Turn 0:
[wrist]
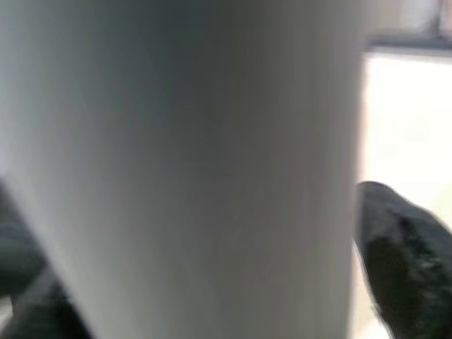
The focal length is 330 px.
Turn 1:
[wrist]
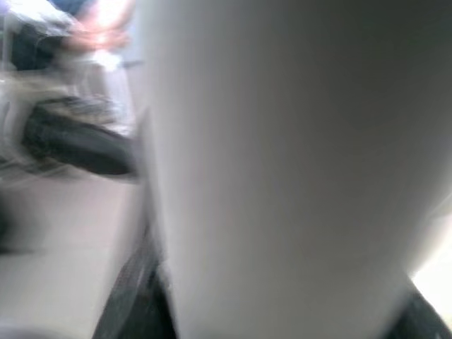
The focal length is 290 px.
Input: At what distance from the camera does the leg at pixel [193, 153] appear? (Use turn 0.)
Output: ~4.6 cm
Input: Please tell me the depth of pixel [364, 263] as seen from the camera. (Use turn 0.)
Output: ~7.7 cm
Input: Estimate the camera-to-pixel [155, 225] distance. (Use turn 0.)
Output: ~5.2 cm
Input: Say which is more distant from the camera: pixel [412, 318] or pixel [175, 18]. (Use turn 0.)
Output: pixel [412, 318]
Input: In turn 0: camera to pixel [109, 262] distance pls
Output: ~5.7 cm
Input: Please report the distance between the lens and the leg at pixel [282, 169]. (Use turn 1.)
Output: ~4.9 cm
